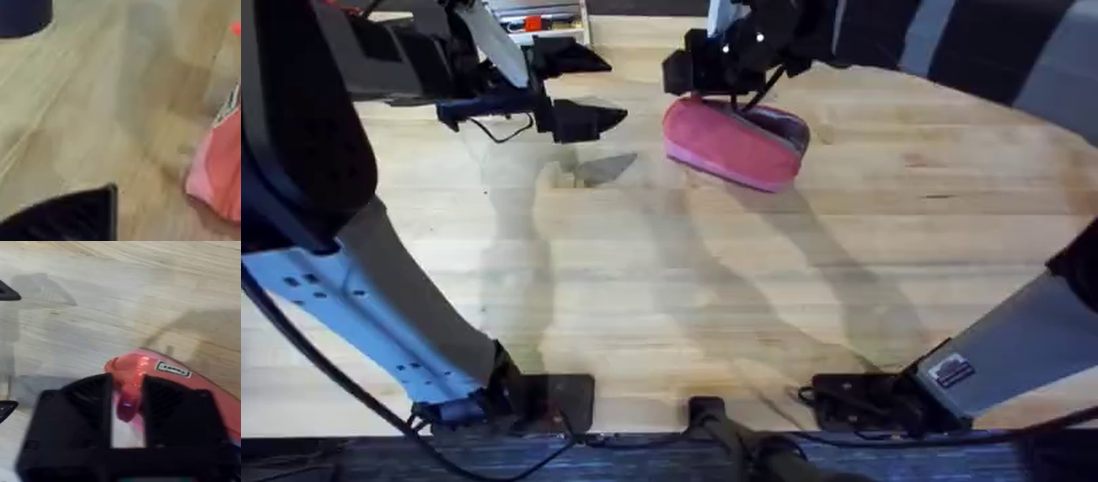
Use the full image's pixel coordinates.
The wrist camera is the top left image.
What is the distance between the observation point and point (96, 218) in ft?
0.535

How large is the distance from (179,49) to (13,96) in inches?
5.29

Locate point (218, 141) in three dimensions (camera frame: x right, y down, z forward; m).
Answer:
(0.054, 0.012, 0.328)

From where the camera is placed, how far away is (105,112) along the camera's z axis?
1.276ft

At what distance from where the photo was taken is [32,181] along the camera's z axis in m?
0.338

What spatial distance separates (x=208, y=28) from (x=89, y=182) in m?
0.197

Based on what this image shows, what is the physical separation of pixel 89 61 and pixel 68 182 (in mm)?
117

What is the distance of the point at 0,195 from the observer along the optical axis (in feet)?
1.072

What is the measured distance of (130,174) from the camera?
1.150 feet

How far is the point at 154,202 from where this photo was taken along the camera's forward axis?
1.107 ft

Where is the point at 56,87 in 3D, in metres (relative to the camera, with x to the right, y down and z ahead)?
(-0.043, -0.022, 0.401)

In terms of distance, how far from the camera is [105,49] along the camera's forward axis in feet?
1.444

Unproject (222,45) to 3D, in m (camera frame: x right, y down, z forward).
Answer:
(0.078, -0.058, 0.465)

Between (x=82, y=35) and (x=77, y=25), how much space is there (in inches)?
0.50

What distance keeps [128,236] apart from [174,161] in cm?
6.6

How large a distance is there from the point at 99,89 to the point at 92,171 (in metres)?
0.076

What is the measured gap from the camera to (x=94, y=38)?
44.9 cm

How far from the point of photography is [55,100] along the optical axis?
391 mm
